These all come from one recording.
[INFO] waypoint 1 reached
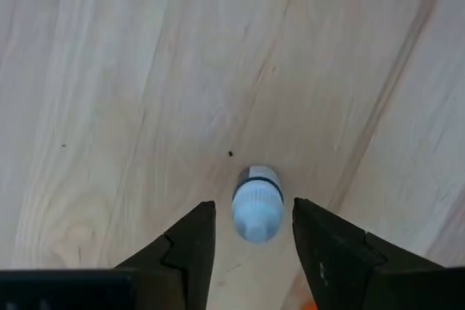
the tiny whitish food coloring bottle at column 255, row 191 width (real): 1.8cm
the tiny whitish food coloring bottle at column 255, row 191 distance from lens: 9.9cm
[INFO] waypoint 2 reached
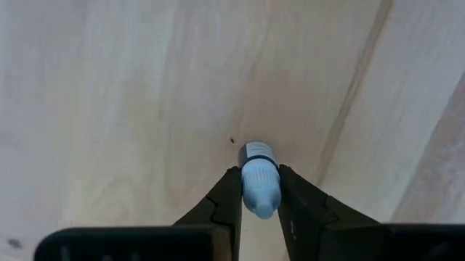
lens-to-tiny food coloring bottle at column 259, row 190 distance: 8.5cm
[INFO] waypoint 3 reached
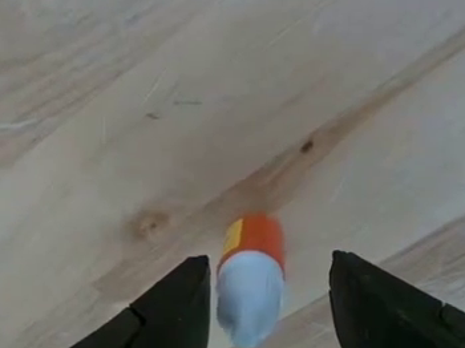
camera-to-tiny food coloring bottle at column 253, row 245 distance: 11.0cm
